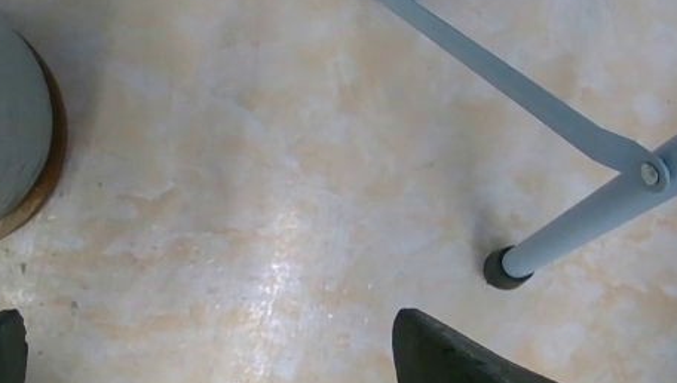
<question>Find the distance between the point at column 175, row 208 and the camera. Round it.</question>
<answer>12 inches.</answer>
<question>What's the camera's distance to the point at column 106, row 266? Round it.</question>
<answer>11 inches.</answer>
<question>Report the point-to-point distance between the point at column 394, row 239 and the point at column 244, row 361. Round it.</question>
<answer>4 inches.</answer>
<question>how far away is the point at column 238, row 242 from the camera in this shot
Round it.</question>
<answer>12 inches.</answer>
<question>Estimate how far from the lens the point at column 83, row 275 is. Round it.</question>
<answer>11 inches.</answer>
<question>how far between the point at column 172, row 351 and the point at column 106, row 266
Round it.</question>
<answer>2 inches.</answer>
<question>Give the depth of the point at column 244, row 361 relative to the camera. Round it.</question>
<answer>12 inches.</answer>
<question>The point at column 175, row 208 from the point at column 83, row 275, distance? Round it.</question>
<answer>2 inches.</answer>
